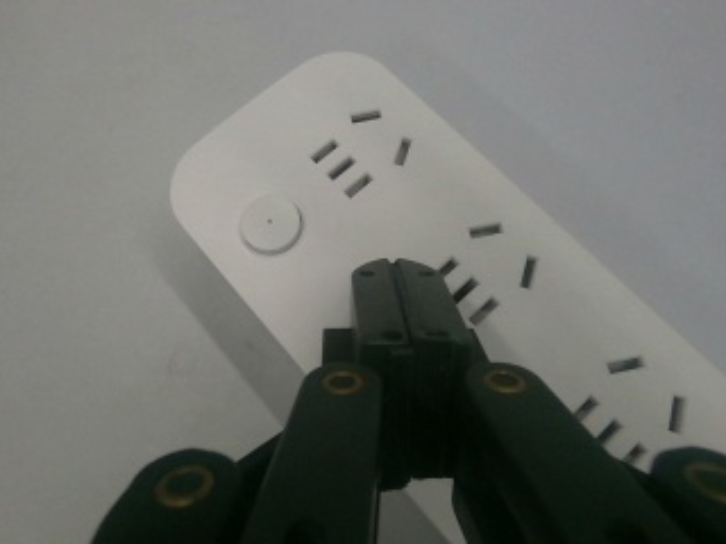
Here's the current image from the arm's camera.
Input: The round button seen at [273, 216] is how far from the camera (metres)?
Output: approximately 0.116 metres
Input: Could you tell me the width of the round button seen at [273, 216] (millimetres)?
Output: approximately 14 millimetres
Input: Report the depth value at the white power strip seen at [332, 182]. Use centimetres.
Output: approximately 12.0 centimetres
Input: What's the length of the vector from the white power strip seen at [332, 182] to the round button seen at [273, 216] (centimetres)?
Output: approximately 1.7 centimetres
